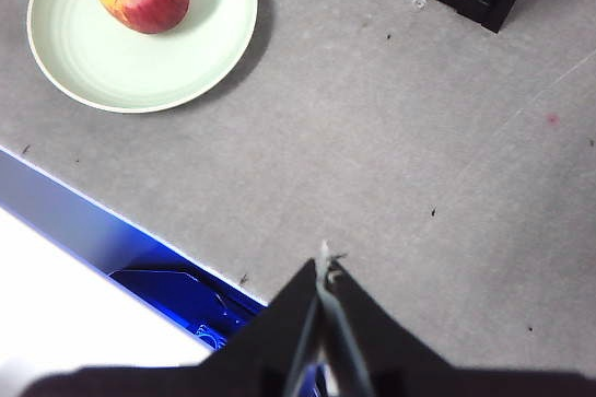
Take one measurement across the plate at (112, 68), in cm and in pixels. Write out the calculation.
Real size ≈ 19.6 cm
Edge pixels: (27, 14), (255, 14)
Size in pixels = 255 - 27 = 228 px
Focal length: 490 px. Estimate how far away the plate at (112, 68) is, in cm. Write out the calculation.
Depth = focal length · real size / size in pixels = 490 · 19.6 / 228 = 42.1 cm
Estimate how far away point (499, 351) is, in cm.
37.7
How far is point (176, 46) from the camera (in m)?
0.442
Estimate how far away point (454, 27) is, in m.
0.450
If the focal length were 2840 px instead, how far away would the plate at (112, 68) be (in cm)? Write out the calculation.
Depth = focal length · real size / size in pixels = 2840 · 19.6 / 228 = 244.1 cm
